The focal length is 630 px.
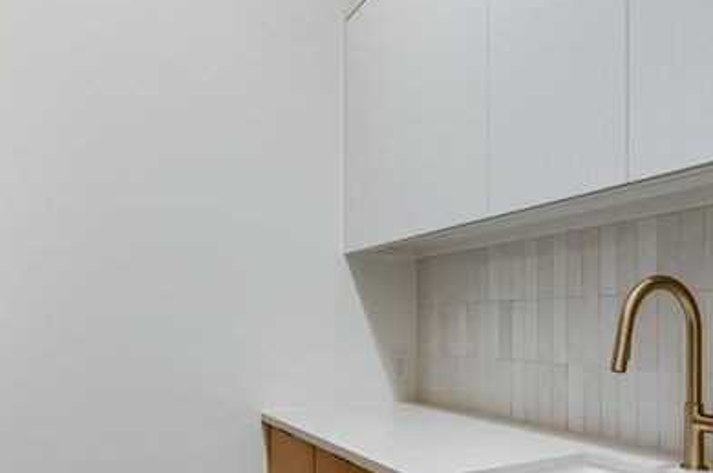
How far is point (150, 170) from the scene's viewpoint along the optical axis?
6.26 feet

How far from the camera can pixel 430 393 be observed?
213 centimetres

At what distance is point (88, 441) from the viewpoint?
1.75 meters

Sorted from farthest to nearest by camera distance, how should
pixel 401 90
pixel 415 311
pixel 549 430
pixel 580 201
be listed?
pixel 415 311 → pixel 401 90 → pixel 549 430 → pixel 580 201

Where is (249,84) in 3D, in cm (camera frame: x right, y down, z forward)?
(-30, -45, 207)

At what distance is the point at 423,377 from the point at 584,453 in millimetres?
972

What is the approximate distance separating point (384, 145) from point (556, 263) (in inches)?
24.5

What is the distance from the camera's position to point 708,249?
116 cm

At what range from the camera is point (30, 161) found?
1790 mm

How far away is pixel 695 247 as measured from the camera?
3.90 ft

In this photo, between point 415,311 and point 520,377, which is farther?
point 415,311

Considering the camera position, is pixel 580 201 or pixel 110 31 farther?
pixel 110 31

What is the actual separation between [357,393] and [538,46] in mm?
1269

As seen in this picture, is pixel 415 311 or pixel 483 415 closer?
pixel 483 415

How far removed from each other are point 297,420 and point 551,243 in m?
0.84

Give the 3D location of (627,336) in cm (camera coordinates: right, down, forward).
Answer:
(48, 18, 102)

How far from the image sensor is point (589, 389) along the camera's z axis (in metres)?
1.42

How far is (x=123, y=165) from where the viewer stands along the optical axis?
1.88 meters

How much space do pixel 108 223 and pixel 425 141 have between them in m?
0.88

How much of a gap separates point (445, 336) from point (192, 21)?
122cm

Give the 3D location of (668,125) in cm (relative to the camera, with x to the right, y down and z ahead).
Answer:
(50, -17, 95)

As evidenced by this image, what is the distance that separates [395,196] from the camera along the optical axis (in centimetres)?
180

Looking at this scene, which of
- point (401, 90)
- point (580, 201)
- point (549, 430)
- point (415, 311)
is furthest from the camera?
point (415, 311)
